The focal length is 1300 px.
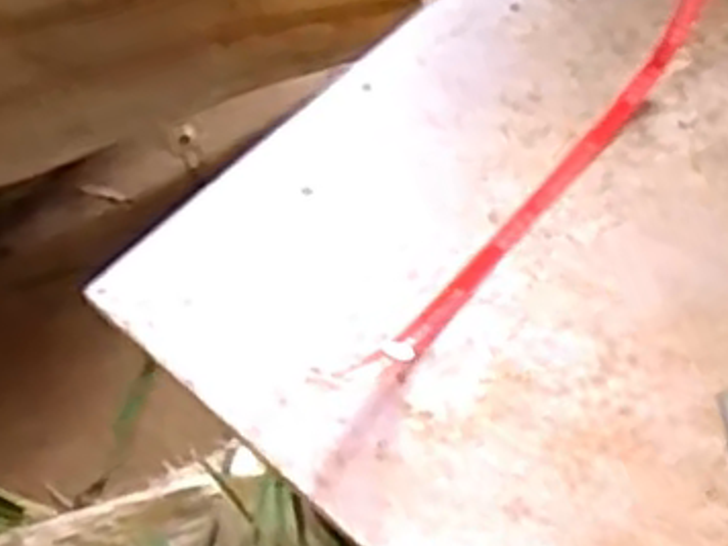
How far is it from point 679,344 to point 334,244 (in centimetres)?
16.6

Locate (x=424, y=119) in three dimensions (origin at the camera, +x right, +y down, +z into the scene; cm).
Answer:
(3.0, -7.6, 63.9)

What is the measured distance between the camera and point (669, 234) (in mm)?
596

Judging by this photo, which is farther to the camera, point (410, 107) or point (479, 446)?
point (410, 107)

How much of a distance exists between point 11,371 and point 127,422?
0.08m

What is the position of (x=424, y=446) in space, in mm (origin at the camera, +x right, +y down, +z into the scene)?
(27, 74, 565)

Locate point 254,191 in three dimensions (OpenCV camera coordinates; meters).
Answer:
(-0.051, -0.040, 0.633)

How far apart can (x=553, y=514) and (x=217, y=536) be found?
354mm

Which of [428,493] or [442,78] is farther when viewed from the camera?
[442,78]

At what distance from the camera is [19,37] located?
2.901ft

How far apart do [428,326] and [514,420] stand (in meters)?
0.06

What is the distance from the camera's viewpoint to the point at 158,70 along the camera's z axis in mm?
926

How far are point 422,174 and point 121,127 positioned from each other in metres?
0.37

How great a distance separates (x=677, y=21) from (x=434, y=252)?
0.17 meters

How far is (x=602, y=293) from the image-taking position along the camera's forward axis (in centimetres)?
58.8

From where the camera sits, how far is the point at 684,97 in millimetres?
624

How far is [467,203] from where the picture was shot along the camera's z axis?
2.014 feet

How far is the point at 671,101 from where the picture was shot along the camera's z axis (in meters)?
0.62

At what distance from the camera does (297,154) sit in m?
0.64

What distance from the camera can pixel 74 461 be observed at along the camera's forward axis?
0.89 metres
